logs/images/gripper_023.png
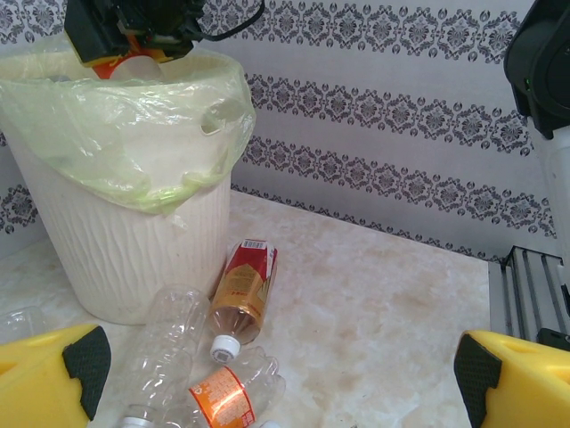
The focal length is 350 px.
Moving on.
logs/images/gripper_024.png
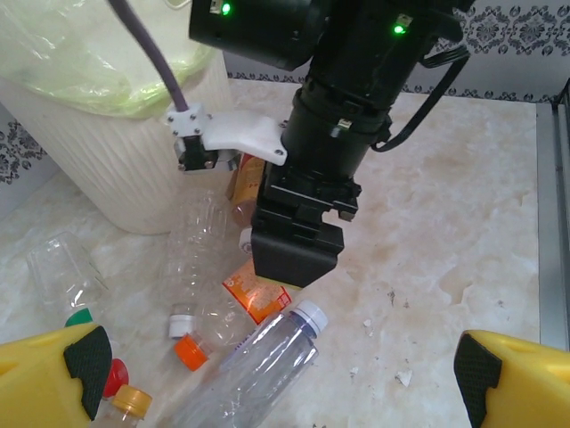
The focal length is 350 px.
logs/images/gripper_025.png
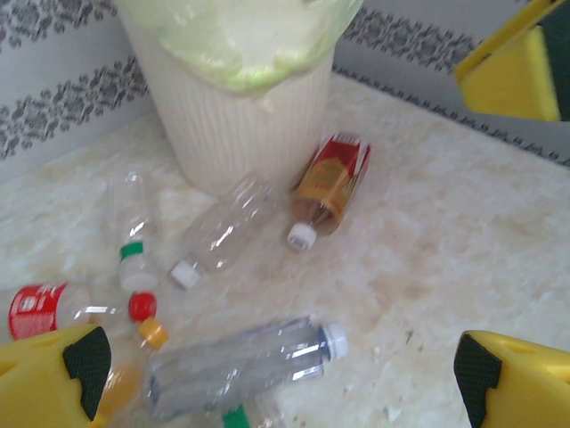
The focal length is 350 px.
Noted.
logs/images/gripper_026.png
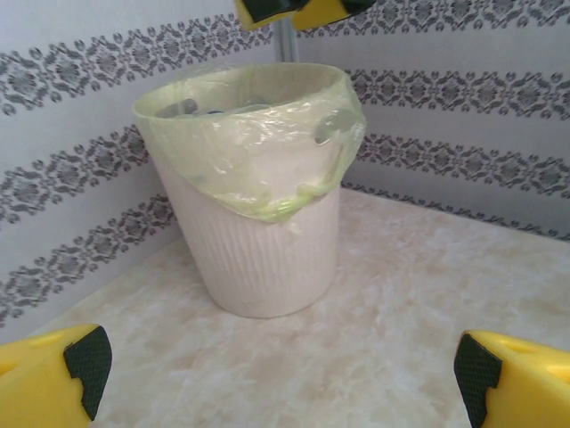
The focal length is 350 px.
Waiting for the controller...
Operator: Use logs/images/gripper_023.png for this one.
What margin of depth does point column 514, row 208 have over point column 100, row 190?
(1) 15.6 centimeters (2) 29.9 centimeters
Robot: (2) 29.9 centimeters
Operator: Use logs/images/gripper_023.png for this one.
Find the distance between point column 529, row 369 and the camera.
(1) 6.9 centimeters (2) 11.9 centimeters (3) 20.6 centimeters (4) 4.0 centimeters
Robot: (1) 6.9 centimeters
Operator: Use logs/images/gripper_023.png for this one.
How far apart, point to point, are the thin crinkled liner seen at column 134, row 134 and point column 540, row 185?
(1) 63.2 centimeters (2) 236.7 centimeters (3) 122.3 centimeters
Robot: (1) 63.2 centimeters
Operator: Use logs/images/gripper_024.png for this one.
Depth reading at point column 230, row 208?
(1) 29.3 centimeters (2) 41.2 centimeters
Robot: (2) 41.2 centimeters
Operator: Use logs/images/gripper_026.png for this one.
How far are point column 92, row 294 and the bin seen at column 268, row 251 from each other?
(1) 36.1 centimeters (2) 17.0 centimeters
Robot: (1) 36.1 centimeters
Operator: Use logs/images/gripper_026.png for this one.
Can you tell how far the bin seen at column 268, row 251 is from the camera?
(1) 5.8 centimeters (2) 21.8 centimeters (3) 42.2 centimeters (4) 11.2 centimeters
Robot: (3) 42.2 centimeters
